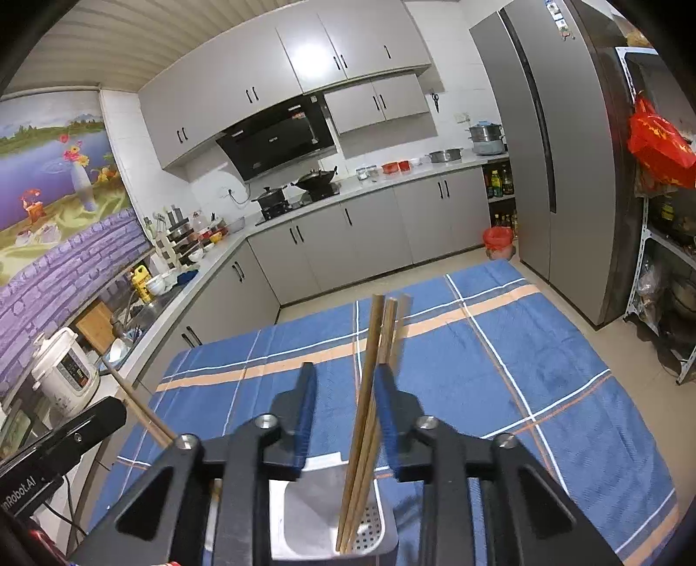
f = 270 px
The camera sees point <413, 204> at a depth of 6.2 feet.
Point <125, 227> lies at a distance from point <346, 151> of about 6.3 feet.
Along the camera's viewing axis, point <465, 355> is 1.1 feet out.
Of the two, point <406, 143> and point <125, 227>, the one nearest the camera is point <125, 227>.
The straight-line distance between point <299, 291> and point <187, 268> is 3.2 feet.
